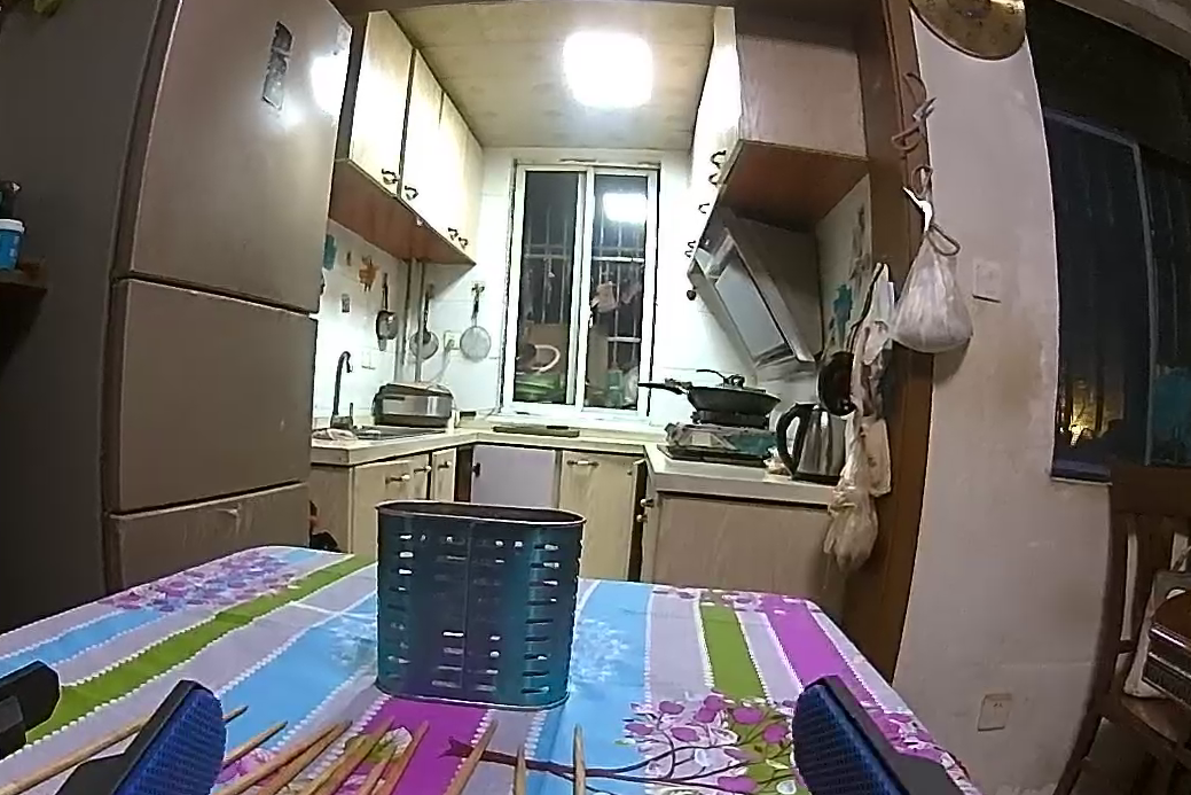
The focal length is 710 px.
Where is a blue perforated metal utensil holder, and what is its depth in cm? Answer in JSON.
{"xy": [477, 584], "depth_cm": 49.6}
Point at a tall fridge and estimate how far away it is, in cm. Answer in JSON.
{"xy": [164, 117], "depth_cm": 89.2}
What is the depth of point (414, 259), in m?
3.553
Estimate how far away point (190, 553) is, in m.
1.089
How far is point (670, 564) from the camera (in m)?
1.738
